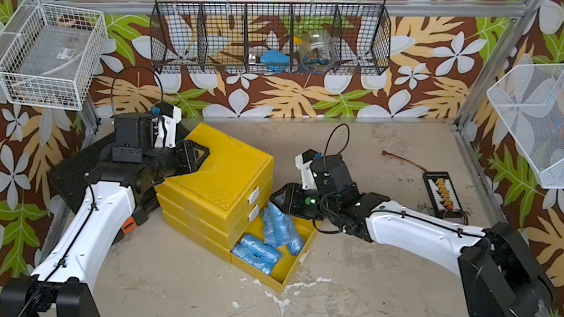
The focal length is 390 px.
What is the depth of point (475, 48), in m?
1.06
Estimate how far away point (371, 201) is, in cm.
67.6
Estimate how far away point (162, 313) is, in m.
0.86
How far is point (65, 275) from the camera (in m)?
0.45
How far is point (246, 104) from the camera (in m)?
1.23
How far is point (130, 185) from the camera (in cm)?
58.2
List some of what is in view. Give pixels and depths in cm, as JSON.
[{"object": "red black wire", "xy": [384, 152], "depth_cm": 114.4}, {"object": "white wire basket", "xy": [45, 53], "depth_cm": 87.1}, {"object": "white mesh basket", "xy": [543, 105], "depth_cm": 91.3}, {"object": "black plastic tool case", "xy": [96, 163], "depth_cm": 62.6}, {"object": "black wire basket", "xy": [223, 29], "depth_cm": 98.2}]
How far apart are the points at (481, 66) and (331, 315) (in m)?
0.82
